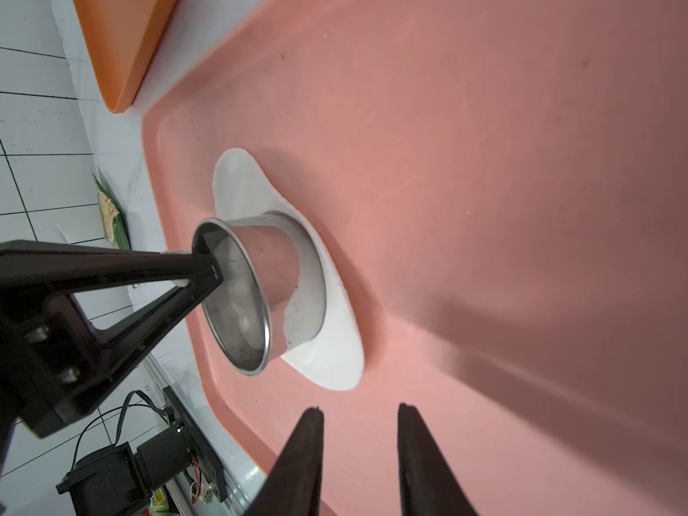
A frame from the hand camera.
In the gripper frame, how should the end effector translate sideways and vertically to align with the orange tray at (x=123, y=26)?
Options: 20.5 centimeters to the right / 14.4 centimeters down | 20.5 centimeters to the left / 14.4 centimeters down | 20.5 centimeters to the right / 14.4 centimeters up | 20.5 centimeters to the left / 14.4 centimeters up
20.5 centimeters to the left / 14.4 centimeters up
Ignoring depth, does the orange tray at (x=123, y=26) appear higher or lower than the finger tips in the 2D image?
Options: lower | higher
higher
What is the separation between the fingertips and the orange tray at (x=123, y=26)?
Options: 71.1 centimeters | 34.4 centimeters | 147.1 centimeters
34.4 centimeters
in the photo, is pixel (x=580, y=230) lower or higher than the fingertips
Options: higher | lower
higher
